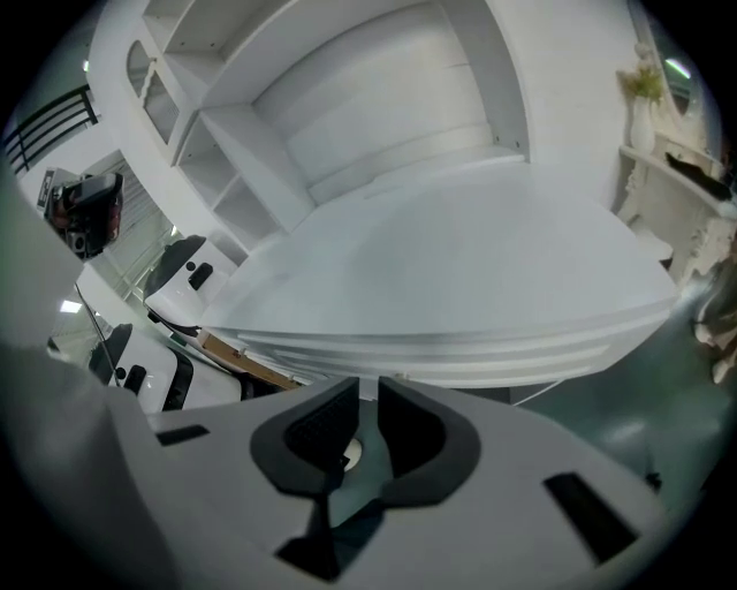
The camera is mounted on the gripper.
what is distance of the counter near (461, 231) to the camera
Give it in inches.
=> 7.3
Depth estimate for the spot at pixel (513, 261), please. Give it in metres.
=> 0.130
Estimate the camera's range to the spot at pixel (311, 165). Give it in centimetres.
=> 55.4
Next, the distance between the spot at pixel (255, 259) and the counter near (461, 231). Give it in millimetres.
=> 644
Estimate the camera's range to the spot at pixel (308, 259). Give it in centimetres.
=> 32.6
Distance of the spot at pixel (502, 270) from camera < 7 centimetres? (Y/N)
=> N.
